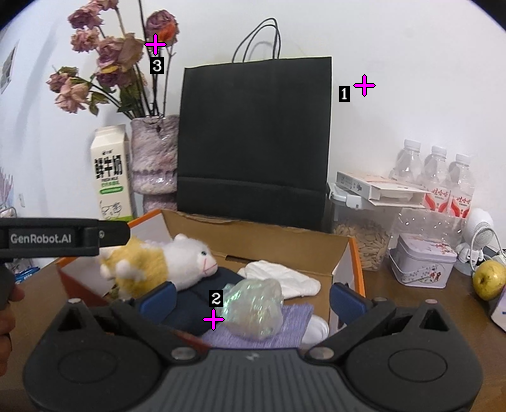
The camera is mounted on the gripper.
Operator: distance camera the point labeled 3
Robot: 25.3 centimetres
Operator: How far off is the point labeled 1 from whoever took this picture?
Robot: 34.4 centimetres
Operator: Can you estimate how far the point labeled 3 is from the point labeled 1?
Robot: 36.9 centimetres
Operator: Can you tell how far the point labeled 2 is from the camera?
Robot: 22.6 centimetres
